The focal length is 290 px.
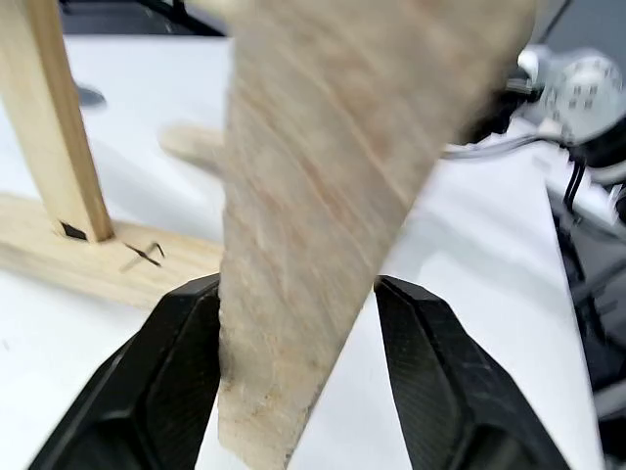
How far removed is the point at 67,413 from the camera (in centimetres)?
5.6

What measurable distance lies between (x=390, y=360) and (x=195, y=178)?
25.6 centimetres

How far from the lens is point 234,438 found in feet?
0.315

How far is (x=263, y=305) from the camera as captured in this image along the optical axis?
0.068 metres

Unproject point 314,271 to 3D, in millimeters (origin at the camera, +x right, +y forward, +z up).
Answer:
(0, 63, -3)

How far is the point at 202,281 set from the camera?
75mm

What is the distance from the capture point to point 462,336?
0.209 feet

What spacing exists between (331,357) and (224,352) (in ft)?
0.090

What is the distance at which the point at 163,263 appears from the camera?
170 millimetres

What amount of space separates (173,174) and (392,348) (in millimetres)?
259

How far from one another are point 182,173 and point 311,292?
10.00 inches

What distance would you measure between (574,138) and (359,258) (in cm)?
34.7

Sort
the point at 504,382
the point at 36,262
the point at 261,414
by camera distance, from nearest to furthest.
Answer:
the point at 504,382 < the point at 261,414 < the point at 36,262

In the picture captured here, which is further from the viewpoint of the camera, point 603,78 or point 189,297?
point 603,78

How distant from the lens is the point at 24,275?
0.162 m

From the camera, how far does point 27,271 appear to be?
0.163m

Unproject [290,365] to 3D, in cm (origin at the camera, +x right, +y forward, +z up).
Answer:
(-0.5, 7.2, -2.6)

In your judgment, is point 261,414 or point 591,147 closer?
point 261,414

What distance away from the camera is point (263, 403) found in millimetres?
78

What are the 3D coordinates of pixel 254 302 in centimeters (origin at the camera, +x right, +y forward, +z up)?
(-1.3, 6.8, -1.1)

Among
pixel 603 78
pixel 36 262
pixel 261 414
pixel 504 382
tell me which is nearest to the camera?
pixel 504 382

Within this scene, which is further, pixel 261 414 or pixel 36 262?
pixel 36 262

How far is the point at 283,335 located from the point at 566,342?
384 mm
